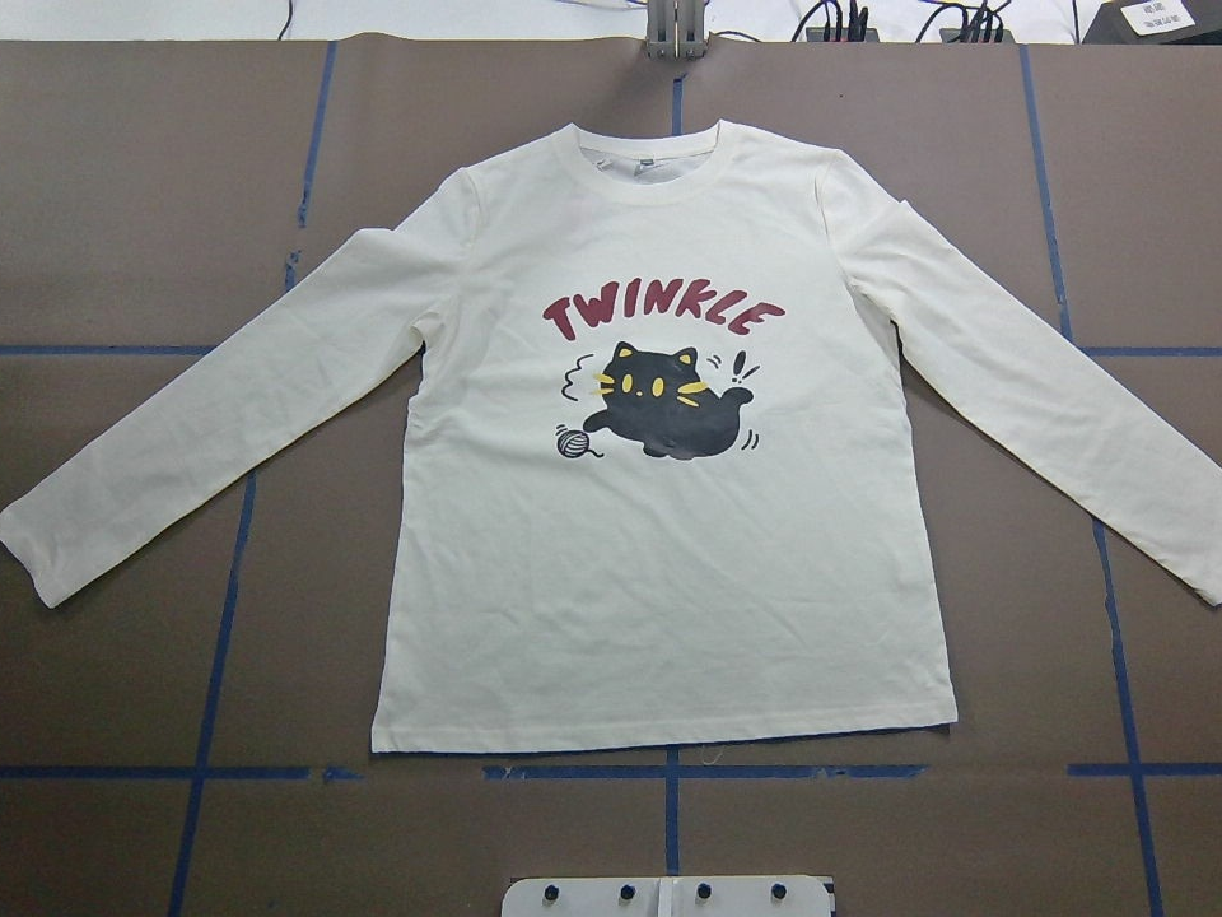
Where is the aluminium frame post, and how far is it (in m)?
(676, 29), 0.993 m
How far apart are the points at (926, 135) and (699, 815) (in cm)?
75.2
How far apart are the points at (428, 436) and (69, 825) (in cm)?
43.4
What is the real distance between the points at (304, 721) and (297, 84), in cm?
71.1
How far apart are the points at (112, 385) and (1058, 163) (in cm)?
101.4
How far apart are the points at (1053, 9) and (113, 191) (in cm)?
118.0
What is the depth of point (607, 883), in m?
0.71
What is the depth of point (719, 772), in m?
0.76
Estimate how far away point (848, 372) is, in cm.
88.8
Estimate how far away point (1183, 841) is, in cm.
74.2
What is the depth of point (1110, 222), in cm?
96.4
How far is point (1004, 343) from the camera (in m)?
0.90
